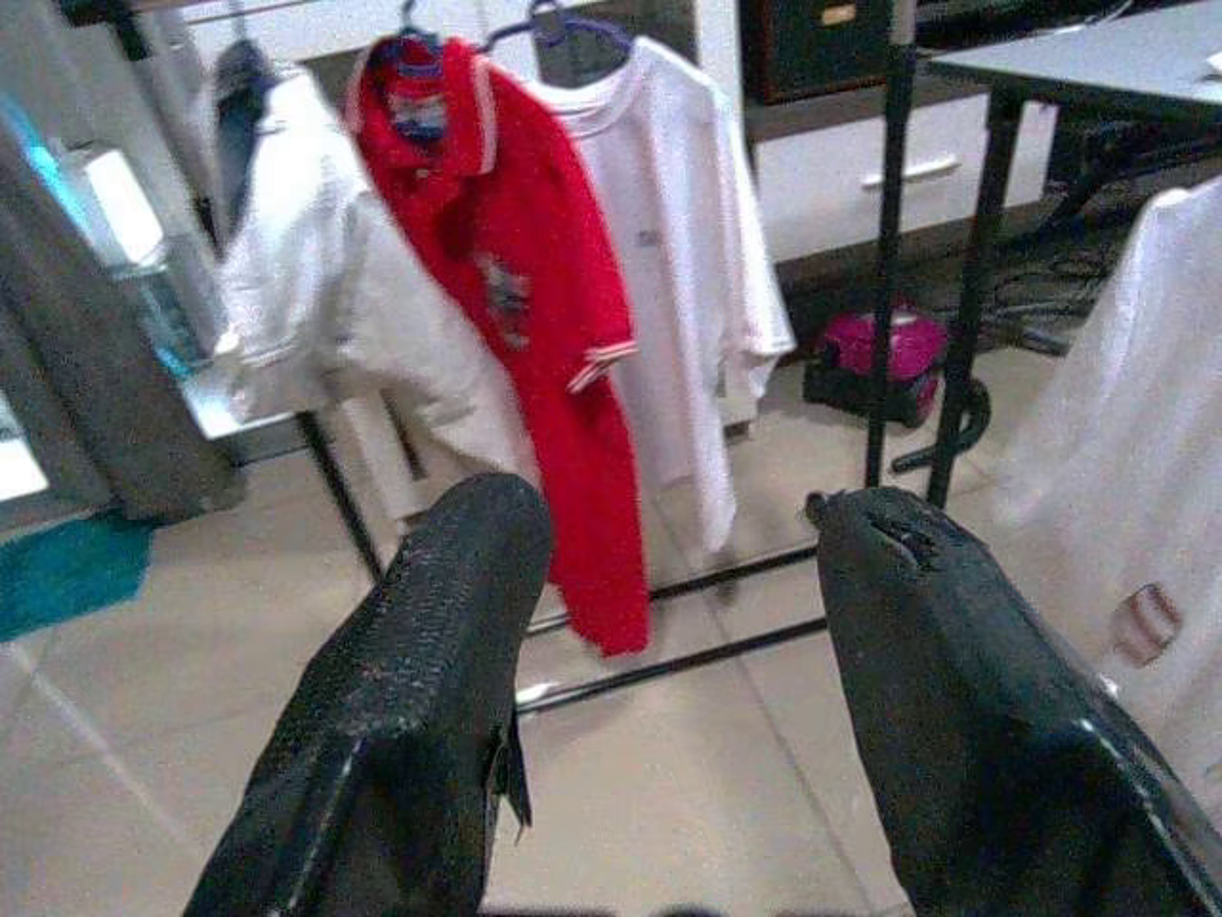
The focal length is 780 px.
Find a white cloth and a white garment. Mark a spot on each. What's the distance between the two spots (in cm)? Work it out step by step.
White cloth: at (655, 132), depth ≈ 65.2 cm
White garment: at (337, 310), depth ≈ 62.7 cm
Offset in the image plane ≈ 30.1 cm
Depth offset = 65.2 − 62.7 = 2.5 cm
Straight-line distance = √(offset in the image plane² + depth offset²) = √(30.1² + 2.5²) = 30.2 cm
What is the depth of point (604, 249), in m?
0.65
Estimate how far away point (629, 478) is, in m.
0.83
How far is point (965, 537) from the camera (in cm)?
8.0
